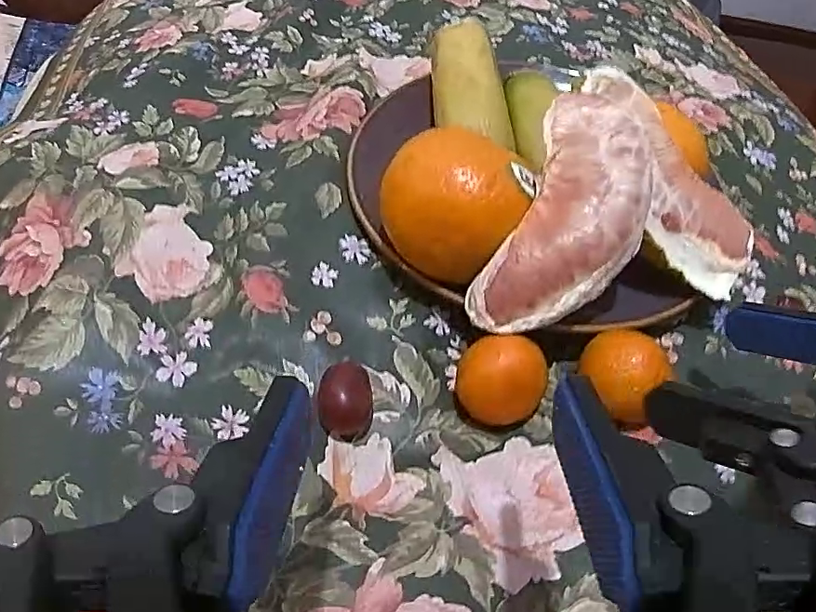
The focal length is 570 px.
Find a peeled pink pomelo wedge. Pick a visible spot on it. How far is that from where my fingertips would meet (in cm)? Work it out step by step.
Where the fingertips would meet: pixel (433, 393), depth ≈ 13.1 cm
Peeled pink pomelo wedge: pixel (581, 230), depth ≈ 19.6 cm
Forward = object depth − fingertip depth = 19.6 − 13.1 = 6.5 cm
Right of the fingertips ≈ 5.1 cm
Down from the fingertips ≈ -4.0 cm
Distance = √(forward² + right² + down²) = √(6.5² + 5.1² + (-4.0)²) = 9.2 cm
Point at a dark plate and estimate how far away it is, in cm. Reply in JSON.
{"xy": [643, 297], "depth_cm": 23.0}
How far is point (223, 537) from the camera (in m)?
0.07
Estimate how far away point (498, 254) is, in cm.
20.1
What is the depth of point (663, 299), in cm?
22.7
